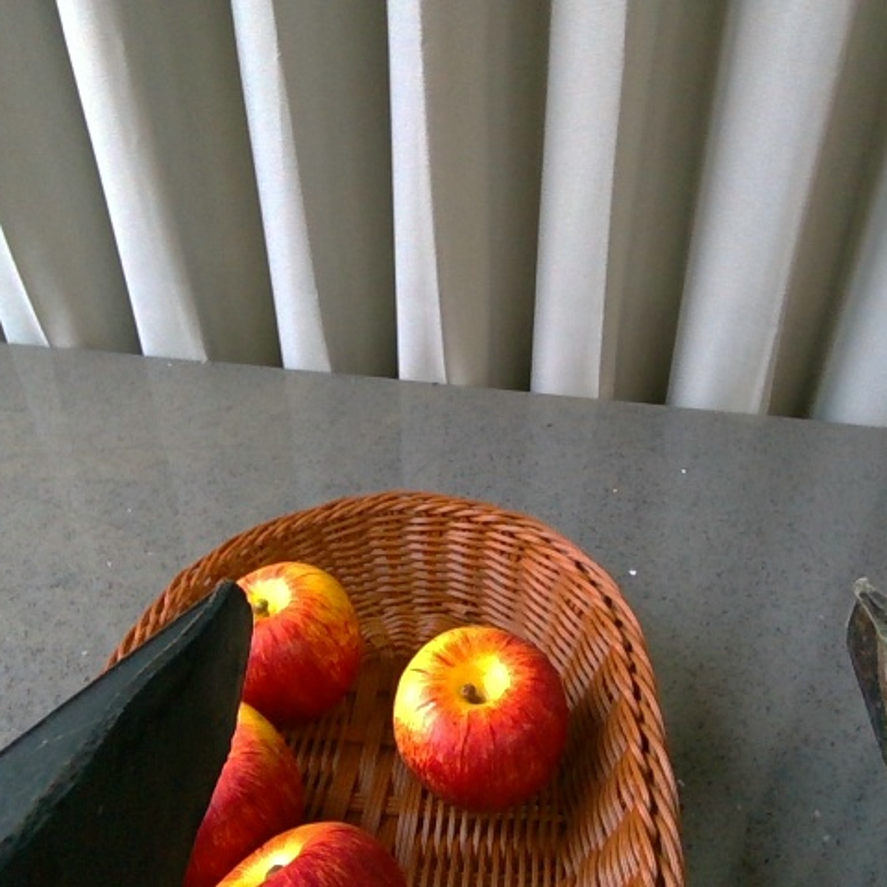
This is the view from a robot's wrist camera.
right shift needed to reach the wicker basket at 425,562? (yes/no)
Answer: no
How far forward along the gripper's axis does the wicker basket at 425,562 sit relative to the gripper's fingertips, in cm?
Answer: Estimated 25.5cm.
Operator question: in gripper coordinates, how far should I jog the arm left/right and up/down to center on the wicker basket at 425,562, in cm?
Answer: It's 3.7cm left and 19.5cm down in the gripper's frame.
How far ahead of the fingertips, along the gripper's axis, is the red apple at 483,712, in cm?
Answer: Around 11.7cm forward.
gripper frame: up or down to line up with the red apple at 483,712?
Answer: In the end effector's frame, the vertical direction toward the red apple at 483,712 is down.
